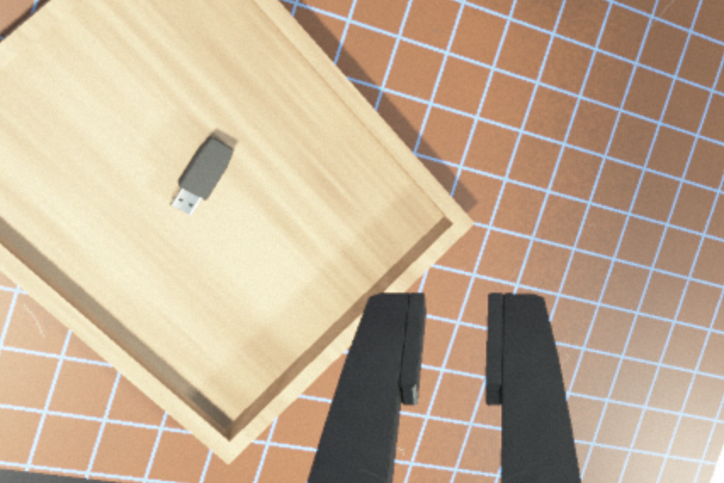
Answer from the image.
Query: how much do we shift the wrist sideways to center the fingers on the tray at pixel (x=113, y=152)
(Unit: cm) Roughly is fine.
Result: left: 12
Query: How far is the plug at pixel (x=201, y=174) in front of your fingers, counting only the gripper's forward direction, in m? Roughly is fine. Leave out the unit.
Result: 0.14
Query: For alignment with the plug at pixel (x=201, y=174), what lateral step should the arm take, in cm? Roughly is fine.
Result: left: 9
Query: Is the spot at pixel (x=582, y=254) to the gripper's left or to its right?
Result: right
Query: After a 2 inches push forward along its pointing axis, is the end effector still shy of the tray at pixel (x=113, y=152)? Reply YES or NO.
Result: YES
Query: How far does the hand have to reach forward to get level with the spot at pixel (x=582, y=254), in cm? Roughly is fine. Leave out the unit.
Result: 18
